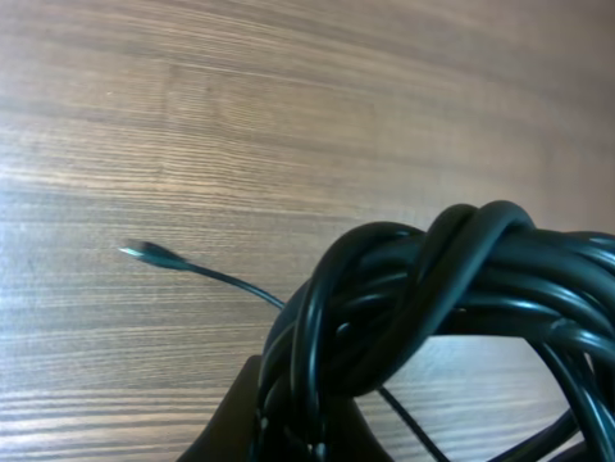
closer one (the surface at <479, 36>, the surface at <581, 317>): the surface at <581, 317>
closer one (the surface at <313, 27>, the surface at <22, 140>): the surface at <22, 140>
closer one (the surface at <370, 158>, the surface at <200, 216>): the surface at <200, 216>
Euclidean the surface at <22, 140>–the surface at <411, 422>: 33.8 cm
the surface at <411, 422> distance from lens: 32.5 cm
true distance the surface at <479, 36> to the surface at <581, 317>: 42.4 cm
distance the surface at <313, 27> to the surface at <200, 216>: 18.7 cm
